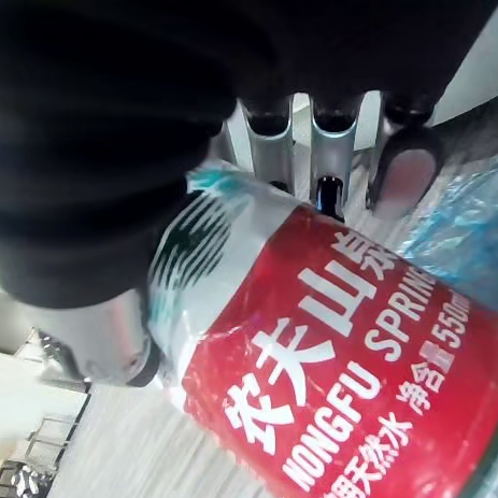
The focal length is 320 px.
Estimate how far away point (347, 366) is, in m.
0.065
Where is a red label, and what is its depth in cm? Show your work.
Location: (354, 367)
Edges: (223, 311), (480, 460)
Apparent span = √((480 - 223)² + (460 - 311)²) = 297 px
Physical span ≈ 5.7 cm
Distance = focal length × physical span / apparent span = 320 × 5.7 / 297 = 6.1 cm
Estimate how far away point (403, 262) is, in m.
0.083
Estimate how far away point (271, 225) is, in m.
0.079
